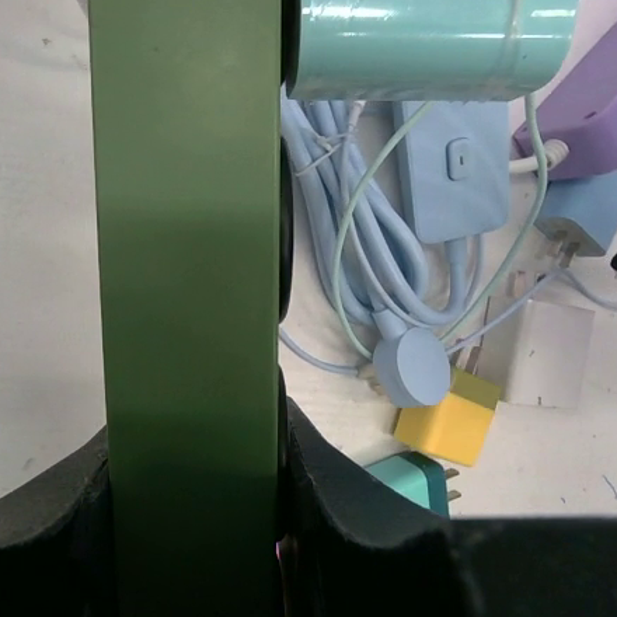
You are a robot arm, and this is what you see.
What's the distance to the white adapter near x=553, y=356 from the camera position? Tell me briefly.
Looks like 28.8cm.
Give me the width of the white adapter near x=553, y=356, please. Tell me briefly.
Close to 5.8cm.
